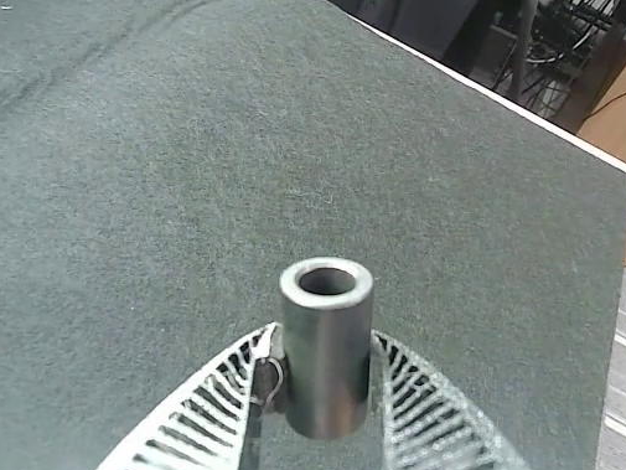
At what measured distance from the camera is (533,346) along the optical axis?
26.1 cm

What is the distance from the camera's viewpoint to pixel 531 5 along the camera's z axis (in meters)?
1.016

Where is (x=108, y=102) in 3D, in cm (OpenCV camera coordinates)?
(-10.2, -6.6, 29.5)

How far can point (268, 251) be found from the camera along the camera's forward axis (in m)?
0.258

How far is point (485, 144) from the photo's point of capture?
35.9 centimetres

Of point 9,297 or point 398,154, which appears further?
point 398,154

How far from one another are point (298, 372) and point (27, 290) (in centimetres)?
14.6

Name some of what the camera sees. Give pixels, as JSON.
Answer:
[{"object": "grey sleeve", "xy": [326, 332]}]

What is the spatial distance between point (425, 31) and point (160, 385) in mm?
951

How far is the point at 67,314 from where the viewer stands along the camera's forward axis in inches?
8.46

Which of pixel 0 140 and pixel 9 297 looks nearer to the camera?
pixel 9 297

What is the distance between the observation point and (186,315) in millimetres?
226

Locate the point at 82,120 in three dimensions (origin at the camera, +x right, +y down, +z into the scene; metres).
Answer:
(-0.110, -0.054, 0.281)

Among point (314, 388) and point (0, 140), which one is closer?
point (314, 388)

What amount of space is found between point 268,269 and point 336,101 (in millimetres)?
141

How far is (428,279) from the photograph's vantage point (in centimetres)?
27.1

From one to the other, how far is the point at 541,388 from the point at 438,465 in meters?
0.185

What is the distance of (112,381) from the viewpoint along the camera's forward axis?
202 mm
